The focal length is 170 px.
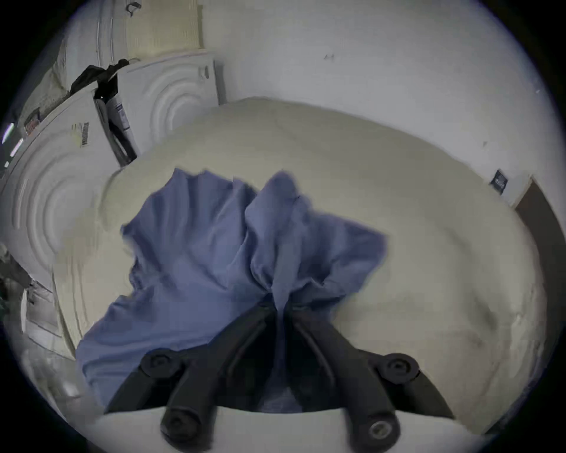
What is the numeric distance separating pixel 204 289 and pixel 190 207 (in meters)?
0.10

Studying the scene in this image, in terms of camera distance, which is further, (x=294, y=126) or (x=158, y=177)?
(x=294, y=126)

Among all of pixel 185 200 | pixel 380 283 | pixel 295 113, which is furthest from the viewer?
pixel 295 113

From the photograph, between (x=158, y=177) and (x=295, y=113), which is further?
(x=295, y=113)

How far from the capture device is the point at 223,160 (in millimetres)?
261

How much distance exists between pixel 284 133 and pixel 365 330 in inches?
15.13

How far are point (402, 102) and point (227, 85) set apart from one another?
0.92m

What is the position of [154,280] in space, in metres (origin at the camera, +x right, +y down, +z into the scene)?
(-0.146, 0.061, 0.146)

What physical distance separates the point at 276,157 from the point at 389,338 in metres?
0.29

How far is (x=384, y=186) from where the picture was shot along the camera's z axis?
0.783ft

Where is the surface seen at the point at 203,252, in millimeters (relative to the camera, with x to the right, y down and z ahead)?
(-86, 27, 166)

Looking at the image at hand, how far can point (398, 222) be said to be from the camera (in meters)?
0.19

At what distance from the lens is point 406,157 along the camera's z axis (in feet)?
1.14

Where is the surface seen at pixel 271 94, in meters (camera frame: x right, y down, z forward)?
(-0.059, -0.685, 0.690)

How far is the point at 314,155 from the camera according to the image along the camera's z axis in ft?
0.92

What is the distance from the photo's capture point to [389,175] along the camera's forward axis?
266mm

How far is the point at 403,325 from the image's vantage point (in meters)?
0.12

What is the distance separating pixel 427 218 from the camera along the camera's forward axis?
202 mm

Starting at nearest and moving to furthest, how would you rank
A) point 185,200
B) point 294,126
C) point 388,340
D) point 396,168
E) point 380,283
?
point 388,340, point 380,283, point 185,200, point 396,168, point 294,126

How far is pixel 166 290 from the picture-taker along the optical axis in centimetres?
14.4

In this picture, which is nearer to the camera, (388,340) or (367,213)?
(388,340)

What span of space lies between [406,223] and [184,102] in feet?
3.26

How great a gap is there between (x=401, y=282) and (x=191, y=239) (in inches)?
9.42
